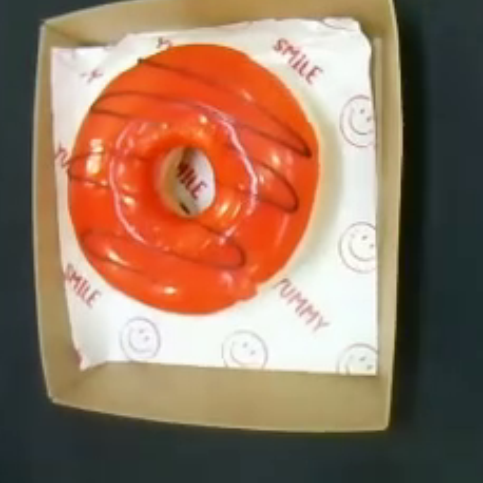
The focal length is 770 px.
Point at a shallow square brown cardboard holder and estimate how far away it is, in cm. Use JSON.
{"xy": [207, 397], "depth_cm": 28.6}
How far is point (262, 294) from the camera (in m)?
0.28
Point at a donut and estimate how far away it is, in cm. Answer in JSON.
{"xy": [203, 98], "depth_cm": 24.0}
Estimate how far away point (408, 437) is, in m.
0.28
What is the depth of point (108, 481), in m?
0.32
